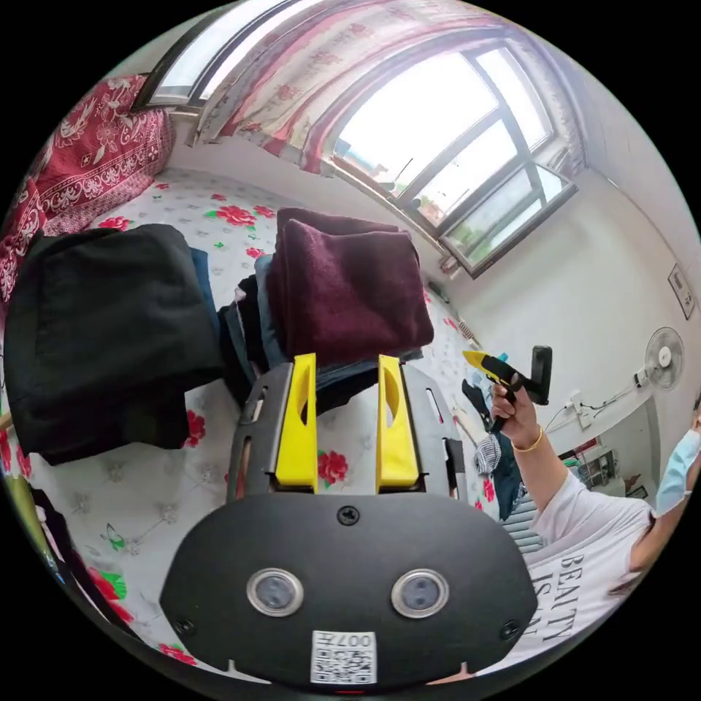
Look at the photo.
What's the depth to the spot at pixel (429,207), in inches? Its depth is about 58.0 inches.
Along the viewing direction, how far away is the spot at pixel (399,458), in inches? 2.6 inches from the camera.
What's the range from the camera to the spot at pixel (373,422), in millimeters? Approximately 497 millimeters.
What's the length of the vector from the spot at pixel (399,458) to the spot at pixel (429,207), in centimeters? Straight line: 206.3 centimeters.
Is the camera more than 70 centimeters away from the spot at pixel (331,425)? No
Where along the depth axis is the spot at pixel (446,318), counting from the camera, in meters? I'd say 1.536 meters.
